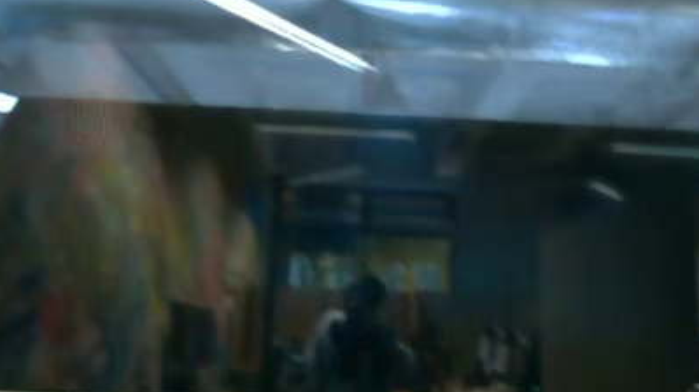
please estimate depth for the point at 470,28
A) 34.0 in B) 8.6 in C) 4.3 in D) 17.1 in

A)

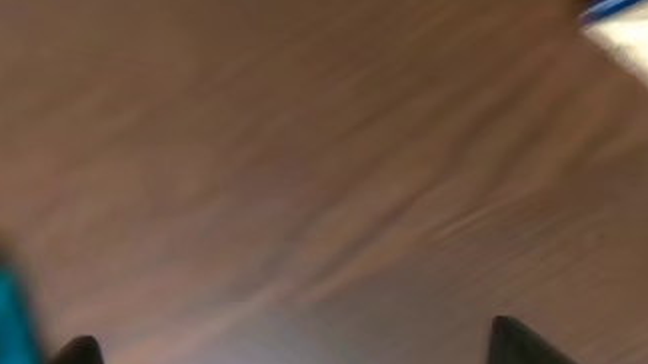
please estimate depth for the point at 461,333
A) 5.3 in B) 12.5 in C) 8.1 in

B)

